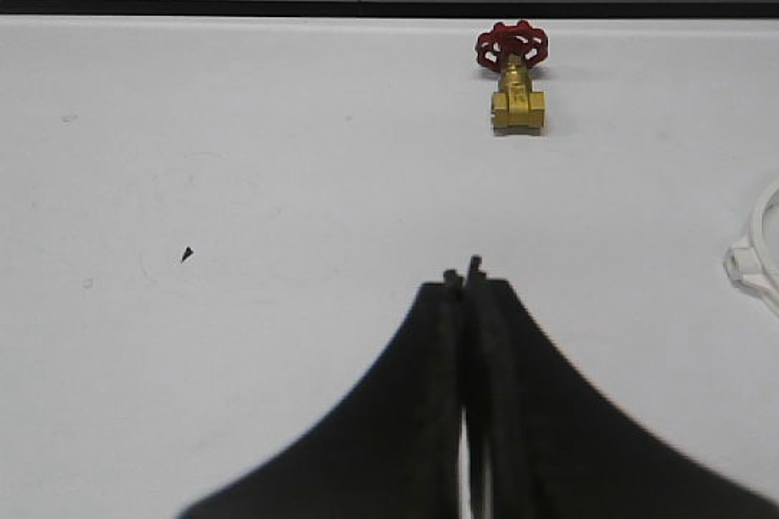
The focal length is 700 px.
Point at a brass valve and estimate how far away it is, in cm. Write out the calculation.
Position in the image: (508, 50)
Edges: (512, 26), (512, 128)
Size in the image = 128 − 26 = 102 px
Real size ≈ 7.3 cm
Distance = focal length × real size / size in the image = 700 × 7.3 / 102 = 50.1 cm
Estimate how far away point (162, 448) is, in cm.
32.6
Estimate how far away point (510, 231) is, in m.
0.42
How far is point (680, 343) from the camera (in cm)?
37.0
